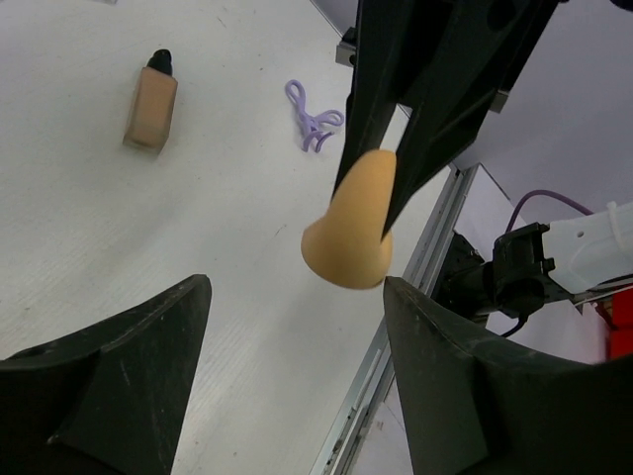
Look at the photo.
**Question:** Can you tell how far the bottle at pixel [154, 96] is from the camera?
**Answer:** 33.3 centimeters.

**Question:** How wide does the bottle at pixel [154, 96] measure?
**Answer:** 3.1 centimeters.

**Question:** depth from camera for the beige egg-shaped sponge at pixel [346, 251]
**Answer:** 12.9 centimeters.

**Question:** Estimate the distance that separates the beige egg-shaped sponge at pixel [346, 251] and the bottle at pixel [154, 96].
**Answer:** 28.2 centimeters.

